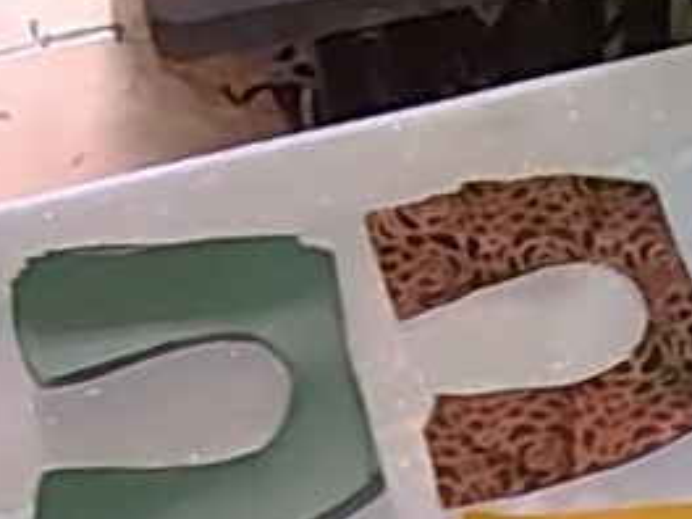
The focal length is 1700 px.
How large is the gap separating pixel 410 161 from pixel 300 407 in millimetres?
124

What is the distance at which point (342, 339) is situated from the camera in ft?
2.306

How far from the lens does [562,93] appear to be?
0.754m

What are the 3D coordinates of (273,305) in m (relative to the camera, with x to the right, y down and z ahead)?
(-0.030, 0.019, 0.711)

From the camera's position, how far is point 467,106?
75.6 centimetres

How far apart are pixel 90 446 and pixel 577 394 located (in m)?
0.194

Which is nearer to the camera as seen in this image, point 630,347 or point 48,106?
point 630,347

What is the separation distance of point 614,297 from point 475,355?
63 mm

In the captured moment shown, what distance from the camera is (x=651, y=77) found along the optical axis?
751mm

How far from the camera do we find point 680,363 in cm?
67.7

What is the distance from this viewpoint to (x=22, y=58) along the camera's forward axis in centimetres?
183.6

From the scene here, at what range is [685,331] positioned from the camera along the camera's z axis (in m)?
0.685

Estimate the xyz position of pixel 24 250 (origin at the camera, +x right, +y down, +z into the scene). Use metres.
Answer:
(-0.135, -0.004, 0.730)

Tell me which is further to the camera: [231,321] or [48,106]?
[48,106]

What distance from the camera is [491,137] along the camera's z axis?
2.426 feet

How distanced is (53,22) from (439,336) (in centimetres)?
123.2

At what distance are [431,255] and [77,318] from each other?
14.9cm

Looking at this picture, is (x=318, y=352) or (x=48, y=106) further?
(x=48, y=106)

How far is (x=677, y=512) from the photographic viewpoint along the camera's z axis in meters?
0.624

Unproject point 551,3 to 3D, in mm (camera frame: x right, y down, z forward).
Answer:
(144, -179, 1180)
